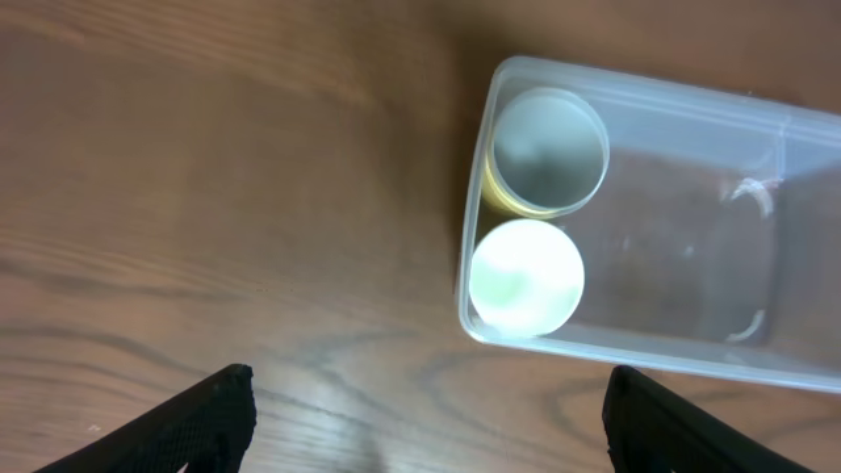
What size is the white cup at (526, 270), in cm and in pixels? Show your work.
True span ≈ 7.4 cm
Opposite edges: (526, 220), (526, 335)
Span in pixels = 335 - 220 = 115 px
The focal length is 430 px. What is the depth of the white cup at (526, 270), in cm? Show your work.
Depth = focal length × true span / span in pixels = 430 × 7.4 / 115 = 27.7 cm
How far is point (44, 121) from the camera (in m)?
0.339
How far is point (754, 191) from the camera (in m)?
0.386
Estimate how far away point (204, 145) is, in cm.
34.8
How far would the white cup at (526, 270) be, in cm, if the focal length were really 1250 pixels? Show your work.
Depth = focal length × true span / span in pixels = 1250 × 7.4 / 115 = 80.4 cm
